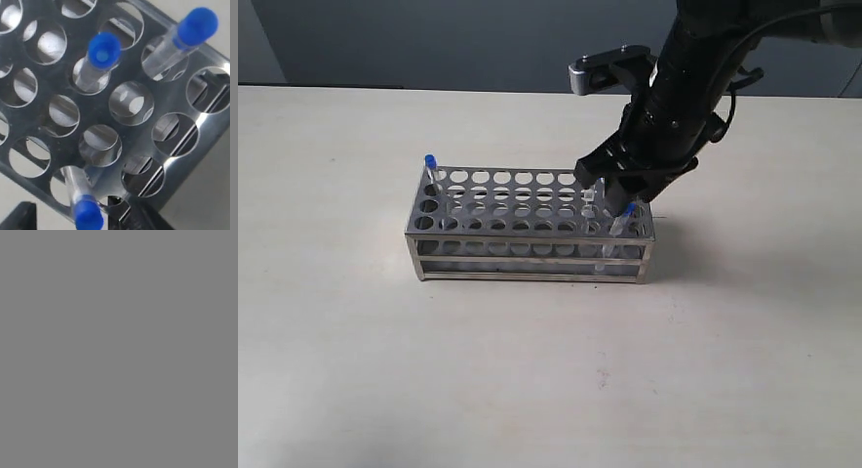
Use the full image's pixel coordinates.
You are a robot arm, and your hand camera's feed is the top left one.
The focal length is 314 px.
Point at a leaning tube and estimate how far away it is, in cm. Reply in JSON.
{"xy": [81, 192], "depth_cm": 13.7}
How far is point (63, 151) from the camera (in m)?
0.159
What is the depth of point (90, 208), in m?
0.125
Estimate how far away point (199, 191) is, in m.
0.241
